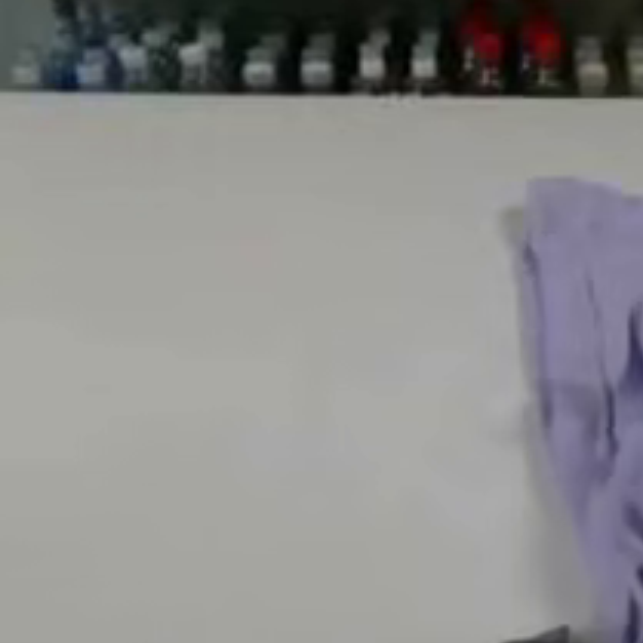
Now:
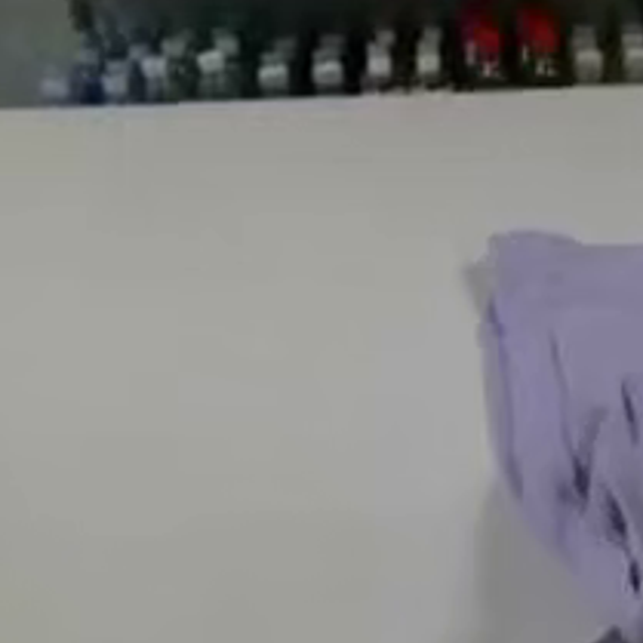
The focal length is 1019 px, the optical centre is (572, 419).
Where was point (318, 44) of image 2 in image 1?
[307, 43]
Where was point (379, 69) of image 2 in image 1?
[372, 71]
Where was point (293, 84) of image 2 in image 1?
[280, 82]
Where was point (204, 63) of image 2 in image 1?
[186, 56]
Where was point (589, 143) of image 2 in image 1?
[594, 158]
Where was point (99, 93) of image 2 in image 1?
[74, 82]
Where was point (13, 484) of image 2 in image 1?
out of view
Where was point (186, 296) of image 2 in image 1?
[100, 321]
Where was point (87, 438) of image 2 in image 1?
out of view
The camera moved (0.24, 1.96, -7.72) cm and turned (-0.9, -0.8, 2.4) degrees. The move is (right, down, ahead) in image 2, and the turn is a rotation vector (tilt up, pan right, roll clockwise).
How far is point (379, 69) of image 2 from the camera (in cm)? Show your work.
Match in image 1: (372, 71)
Lens distortion: small
With the camera's turn undone = (372, 71) rotated by (0.9, 0.8, -2.4) degrees = (371, 62)
Parallax in x = 371 - 379 = -8 px, too small to triangulate
Estimated depth ≈ 139.6 cm
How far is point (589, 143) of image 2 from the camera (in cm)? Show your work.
Match in image 1: (594, 158)
Lens distortion: small
With the camera's turn undone = (594, 158) rotated by (0.9, 0.8, -2.4) degrees = (597, 140)
Parallax in x = 597 - 589 = 8 px, too small to triangulate
Estimated depth ≈ 57.1 cm
